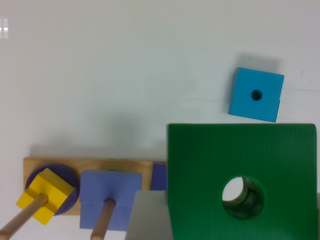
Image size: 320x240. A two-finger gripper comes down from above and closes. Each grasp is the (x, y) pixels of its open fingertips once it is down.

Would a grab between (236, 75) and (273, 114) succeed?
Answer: No

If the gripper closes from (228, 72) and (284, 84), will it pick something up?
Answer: Yes

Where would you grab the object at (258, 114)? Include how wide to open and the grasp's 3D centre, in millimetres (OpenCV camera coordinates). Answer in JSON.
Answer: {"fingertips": [[224, 90], [282, 100]], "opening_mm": 90, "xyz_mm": [142, -37, 470]}

